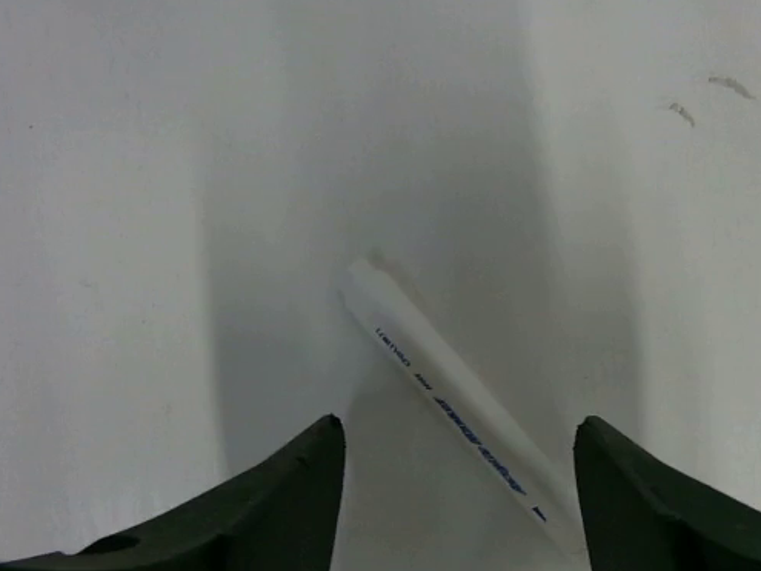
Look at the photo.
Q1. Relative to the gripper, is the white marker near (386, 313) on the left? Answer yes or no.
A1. yes

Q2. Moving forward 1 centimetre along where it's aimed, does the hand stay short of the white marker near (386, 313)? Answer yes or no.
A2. yes

